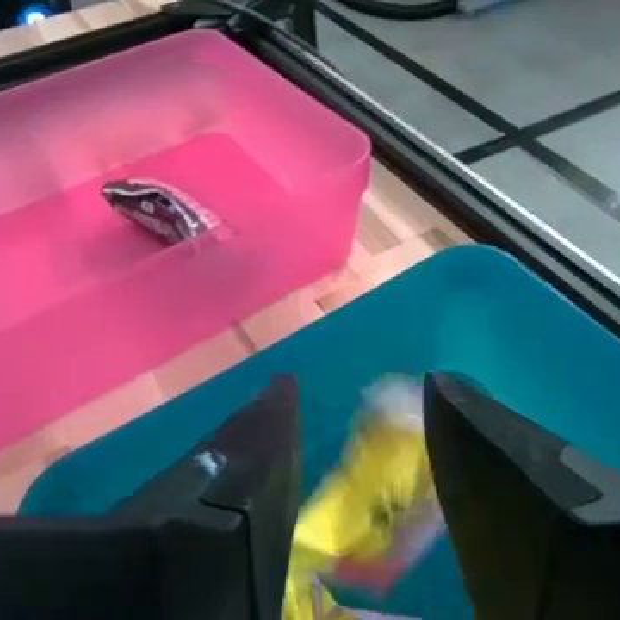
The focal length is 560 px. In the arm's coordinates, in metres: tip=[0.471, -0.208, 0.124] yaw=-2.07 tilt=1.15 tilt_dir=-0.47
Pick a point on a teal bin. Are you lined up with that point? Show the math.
Teal bin: at (469, 317)
Spot straight below the gripper: (379, 600)
Offset right in the image ~ 0.044 m
Offset up in the image ~ 0.098 m
Image right, in the arm's axes = (cos(yaw), sin(yaw)) = (cos(-2.07), sin(-2.07)) = (-0.479, -0.878)
Image up, in the arm's axes = (-sin(yaw), cos(yaw)) = (0.878, -0.479)
Move = offset right * image right + offset up * image up = 0.044 * (-0.479, -0.878) + 0.098 * (0.878, -0.479) = (0.065, -0.086) m
Goal = tip + move = (0.471, -0.208) + (0.065, -0.086) = (0.536, -0.294) m
Distance to move = sqrt(0.065**2 + (-0.086)**2) = 0.108 m
Lined up (within 0.02 m)? 0.108 >= 0.02, so no
